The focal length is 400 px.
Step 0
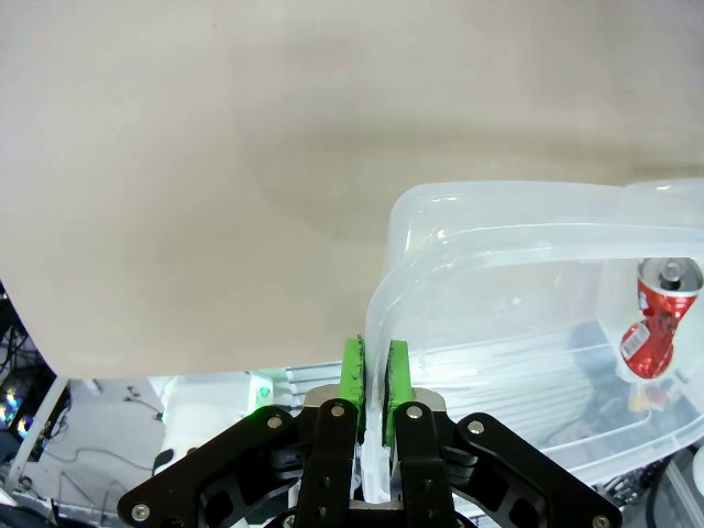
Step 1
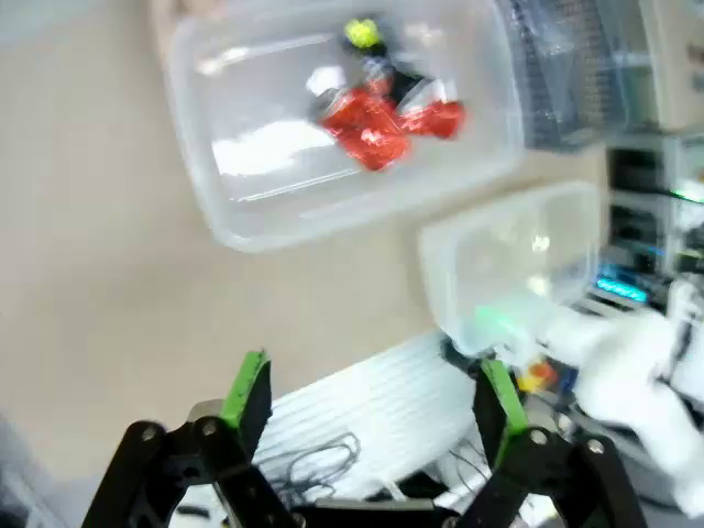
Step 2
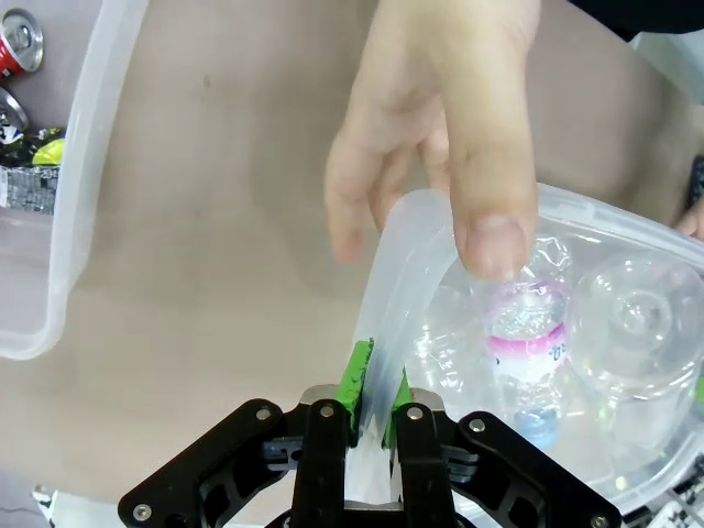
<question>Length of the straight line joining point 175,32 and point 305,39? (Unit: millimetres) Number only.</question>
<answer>91</answer>
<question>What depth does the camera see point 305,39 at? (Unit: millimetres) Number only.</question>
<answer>241</answer>
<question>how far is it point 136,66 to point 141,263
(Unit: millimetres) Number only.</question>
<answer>142</answer>
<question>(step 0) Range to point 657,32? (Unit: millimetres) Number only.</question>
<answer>249</answer>
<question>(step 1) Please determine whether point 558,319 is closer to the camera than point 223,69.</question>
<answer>No</answer>
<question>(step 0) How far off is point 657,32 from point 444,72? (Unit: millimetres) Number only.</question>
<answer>235</answer>
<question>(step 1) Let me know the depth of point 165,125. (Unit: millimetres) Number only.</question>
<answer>419</answer>
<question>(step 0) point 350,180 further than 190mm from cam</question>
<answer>Yes</answer>
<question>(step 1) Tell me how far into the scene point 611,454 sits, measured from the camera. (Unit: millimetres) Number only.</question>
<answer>87</answer>
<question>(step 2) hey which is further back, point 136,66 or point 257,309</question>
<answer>point 257,309</answer>
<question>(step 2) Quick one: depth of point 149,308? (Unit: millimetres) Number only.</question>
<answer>278</answer>
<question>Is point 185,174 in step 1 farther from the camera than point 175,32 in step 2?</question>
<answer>Yes</answer>
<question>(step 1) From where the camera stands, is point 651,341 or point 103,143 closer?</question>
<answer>point 103,143</answer>
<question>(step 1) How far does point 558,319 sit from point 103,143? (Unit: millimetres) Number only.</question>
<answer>847</answer>
